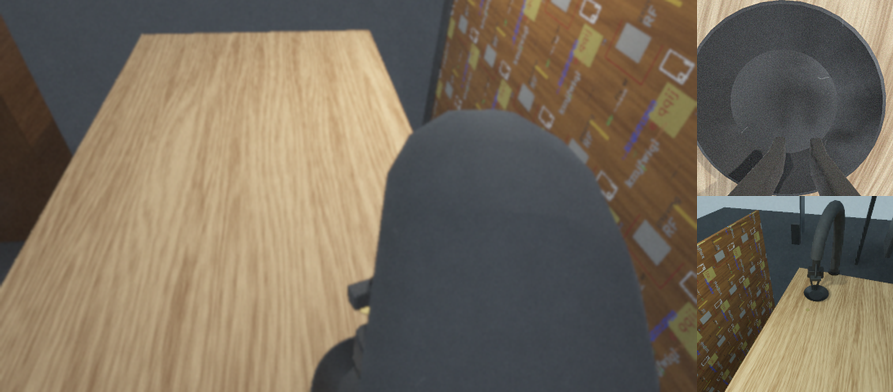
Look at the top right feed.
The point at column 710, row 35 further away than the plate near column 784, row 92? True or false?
False.
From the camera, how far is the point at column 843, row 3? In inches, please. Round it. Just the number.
6
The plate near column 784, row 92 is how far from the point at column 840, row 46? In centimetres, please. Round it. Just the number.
6
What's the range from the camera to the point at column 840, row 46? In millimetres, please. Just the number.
147
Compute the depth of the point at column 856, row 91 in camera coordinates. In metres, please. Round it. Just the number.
0.16
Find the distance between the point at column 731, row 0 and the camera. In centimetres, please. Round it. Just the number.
15
